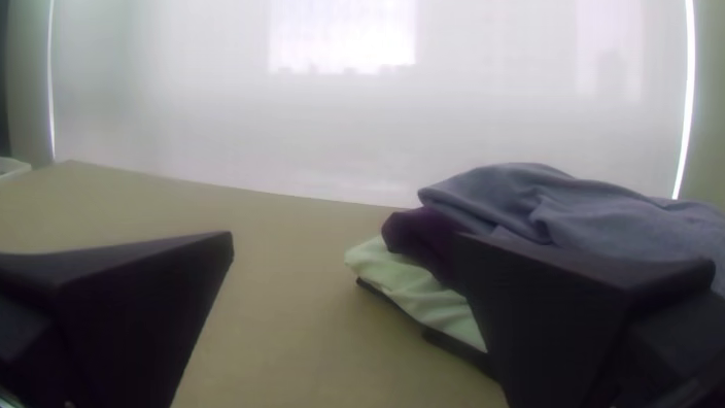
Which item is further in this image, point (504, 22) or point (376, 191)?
point (376, 191)

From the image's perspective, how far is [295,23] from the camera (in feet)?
2.039

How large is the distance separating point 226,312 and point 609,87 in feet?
2.370

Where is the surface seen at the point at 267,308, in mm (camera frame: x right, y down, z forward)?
(-86, 99, 311)

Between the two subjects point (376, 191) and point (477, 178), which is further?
point (376, 191)

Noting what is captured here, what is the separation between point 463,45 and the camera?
22.72 inches

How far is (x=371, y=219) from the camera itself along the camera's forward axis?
517mm

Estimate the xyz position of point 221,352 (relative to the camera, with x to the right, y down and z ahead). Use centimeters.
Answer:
(-10.8, 12.2, 24.8)

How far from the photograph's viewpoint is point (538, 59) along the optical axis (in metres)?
0.555

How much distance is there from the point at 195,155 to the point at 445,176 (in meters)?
0.564

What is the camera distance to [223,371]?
0.755ft

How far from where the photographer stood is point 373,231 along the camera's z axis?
0.481 metres

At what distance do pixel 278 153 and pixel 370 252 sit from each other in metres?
0.452

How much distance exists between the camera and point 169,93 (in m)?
0.727

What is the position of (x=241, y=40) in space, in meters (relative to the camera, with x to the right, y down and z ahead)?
(-0.254, -0.337, 0.653)

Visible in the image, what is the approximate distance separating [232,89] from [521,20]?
605 mm

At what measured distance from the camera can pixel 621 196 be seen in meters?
0.234

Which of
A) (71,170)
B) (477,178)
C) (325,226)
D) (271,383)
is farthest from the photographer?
(71,170)

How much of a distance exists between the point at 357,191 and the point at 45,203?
2.007 feet

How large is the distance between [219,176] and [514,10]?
2.344ft

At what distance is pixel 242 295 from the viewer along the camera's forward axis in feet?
1.065

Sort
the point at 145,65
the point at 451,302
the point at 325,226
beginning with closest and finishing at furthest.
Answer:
the point at 451,302
the point at 325,226
the point at 145,65

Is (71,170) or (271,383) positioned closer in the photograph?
(271,383)
